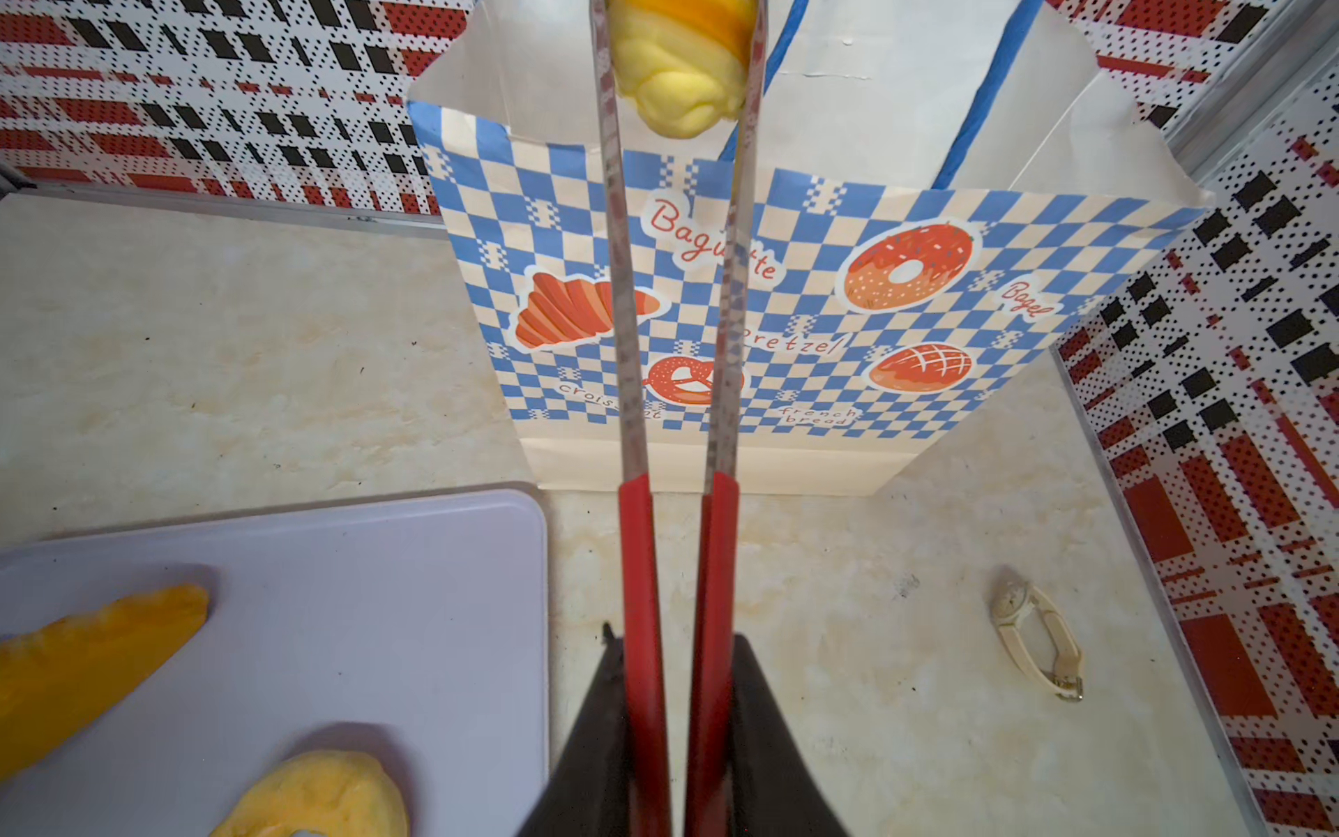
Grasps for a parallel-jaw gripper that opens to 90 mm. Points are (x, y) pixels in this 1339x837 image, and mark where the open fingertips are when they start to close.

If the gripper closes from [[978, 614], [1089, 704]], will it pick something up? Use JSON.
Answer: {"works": true}

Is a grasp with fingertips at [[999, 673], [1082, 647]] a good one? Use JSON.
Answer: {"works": true}

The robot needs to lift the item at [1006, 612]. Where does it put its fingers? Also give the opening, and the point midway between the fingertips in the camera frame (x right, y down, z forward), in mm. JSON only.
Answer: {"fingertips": [[981, 634], [1074, 624]], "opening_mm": 76, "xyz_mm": [256, 152, 343]}

